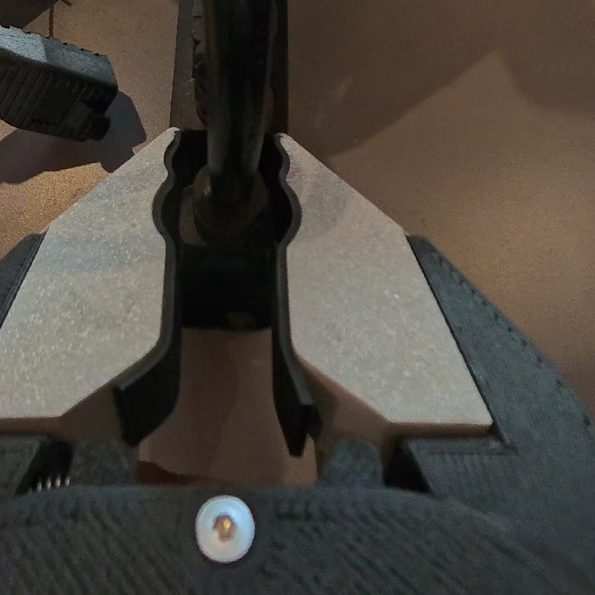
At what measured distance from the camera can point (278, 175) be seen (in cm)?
11.5

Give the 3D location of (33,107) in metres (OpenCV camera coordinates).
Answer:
(-0.085, -0.060, 0.139)

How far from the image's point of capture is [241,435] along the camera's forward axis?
0.542 ft

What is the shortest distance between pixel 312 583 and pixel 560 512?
1.20 inches

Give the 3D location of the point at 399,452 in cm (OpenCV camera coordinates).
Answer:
(1.2, 1.8, 7.1)

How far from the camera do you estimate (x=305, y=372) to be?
7.5 centimetres

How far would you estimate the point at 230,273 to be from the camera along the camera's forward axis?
133 mm

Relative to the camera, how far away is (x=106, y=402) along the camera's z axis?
6.8cm

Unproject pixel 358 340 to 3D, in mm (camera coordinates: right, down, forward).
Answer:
(8, 5, 80)

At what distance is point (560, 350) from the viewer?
0.186 m

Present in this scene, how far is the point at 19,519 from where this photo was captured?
5.3 cm

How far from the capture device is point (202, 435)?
0.163m

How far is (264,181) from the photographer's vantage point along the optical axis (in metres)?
0.121
